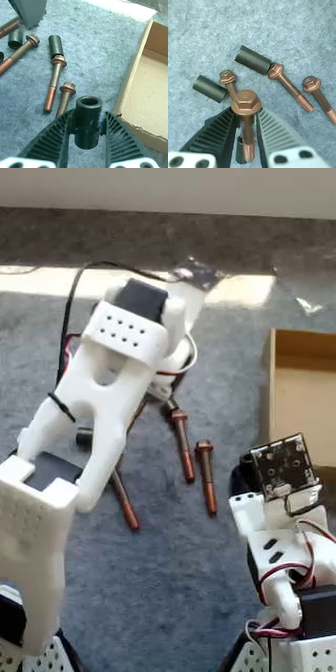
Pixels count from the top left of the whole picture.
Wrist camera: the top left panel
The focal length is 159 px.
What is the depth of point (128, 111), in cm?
20.1
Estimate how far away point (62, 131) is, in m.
0.099
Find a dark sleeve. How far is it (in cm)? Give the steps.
Position in the image: (88, 119)
Edge pixels: (82, 148), (87, 95)
Apparent size = √((87 - 82)² + (148 - 95)²) = 53 px
True size ≈ 3.8 cm
Distance from the camera = focal length · true size / apparent size = 159 · 3.8 / 53 = 11.4 cm
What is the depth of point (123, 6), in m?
0.311
